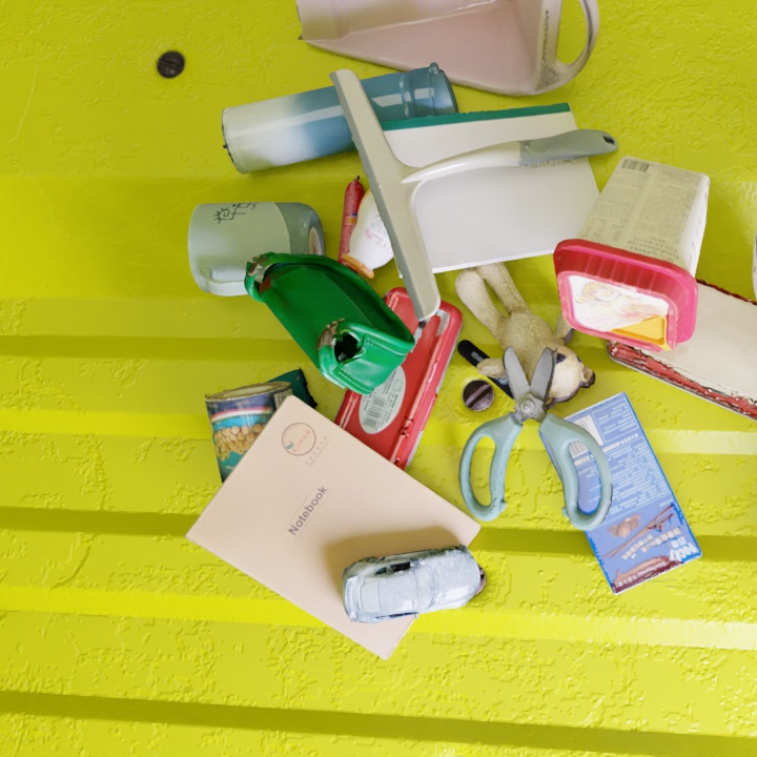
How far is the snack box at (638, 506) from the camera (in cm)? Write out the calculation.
Opposite edges: (580, 411), (659, 575)
True size across the line of sight ~ 15.9 cm
Size in the image = sqrt((659 - 580)**2 + (575 - 411)**2) = 182 px
Focal length ~ 960 px
Distance from the camera = focal length * true size / size in the image = 960 * 15.9 / 182 = 83.9 cm
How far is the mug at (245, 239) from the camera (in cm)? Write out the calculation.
Opposite edges: (187, 248), (325, 248)
True size across the line of sight ~ 12.6 cm
Size in the image = 325 - 187 = 138 px
Distance from the camera = focal length * true size / size in the image = 960 * 12.6 / 138 = 87.7 cm
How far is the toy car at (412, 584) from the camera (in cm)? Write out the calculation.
Opposite edges: (342, 595), (484, 572)
True size across the line of sight ~ 12.4 cm
Size in the image = sqrt((484 - 342)**2 + (595 - 572)**2) = 144 px
Distance from the camera = focal length * true size / size in the image = 960 * 12.4 / 144 = 82.7 cm
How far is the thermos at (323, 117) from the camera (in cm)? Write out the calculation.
Opposite edges: (224, 145), (455, 94)
True size across the line of sight ~ 22.5 cm
Size in the image = sqrt((455 - 224)**2 + (145 - 94)**2) = 237 px
Distance from the camera = focal length * true size / size in the image = 960 * 22.5 / 237 = 91.1 cm
